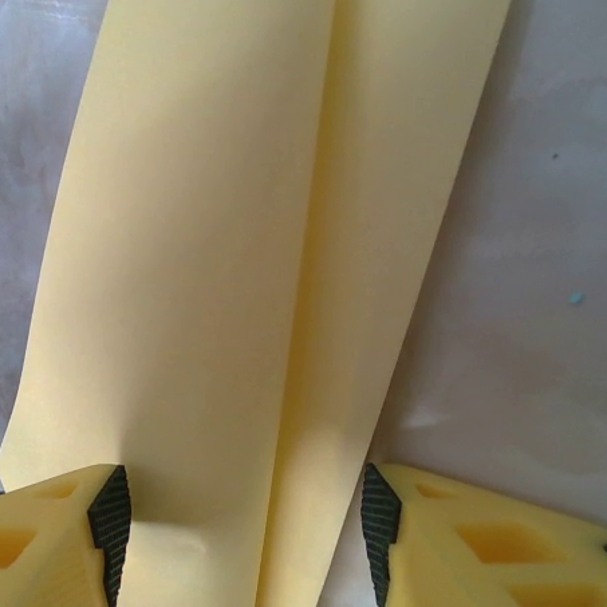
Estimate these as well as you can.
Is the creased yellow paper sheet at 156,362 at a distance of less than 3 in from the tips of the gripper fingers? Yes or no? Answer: Yes
